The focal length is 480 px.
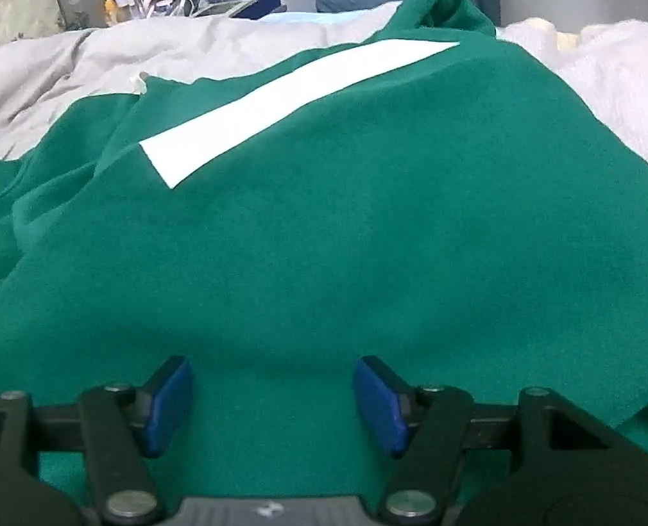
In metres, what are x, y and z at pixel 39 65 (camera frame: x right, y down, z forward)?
(-0.426, -0.305, 0.586)

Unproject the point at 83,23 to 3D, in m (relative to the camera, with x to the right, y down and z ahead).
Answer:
(-0.689, -0.711, 1.140)

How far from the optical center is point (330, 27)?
1.925 ft

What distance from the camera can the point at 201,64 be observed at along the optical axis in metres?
0.565

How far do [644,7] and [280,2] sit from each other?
171.9 cm

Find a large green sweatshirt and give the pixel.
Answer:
[330, 241]

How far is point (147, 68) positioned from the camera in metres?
0.593

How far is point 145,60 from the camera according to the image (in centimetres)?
61.7

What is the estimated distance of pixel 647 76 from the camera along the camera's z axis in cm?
32.8

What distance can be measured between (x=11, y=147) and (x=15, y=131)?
0.163 feet

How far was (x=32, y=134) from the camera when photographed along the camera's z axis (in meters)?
0.526

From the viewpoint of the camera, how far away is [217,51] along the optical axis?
576 millimetres

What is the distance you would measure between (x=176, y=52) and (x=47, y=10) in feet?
2.456

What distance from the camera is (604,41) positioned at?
37.8 cm
